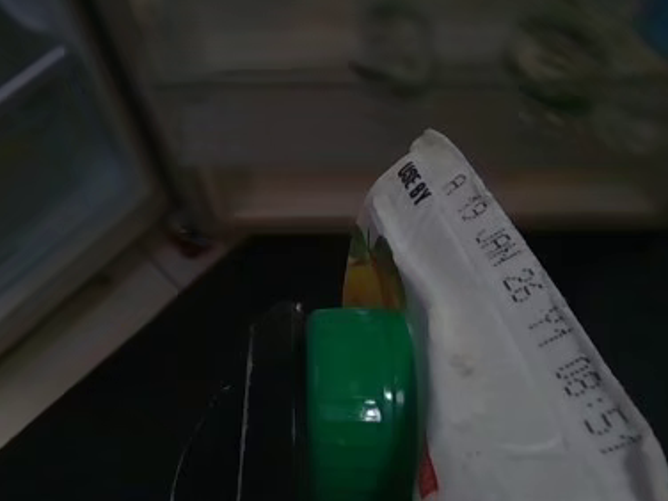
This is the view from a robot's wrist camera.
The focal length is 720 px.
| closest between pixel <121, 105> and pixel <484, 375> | pixel <484, 375> |
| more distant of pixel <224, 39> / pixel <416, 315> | pixel <224, 39> |
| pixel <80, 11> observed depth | 19.7 inches |
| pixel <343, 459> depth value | 3.3 inches |
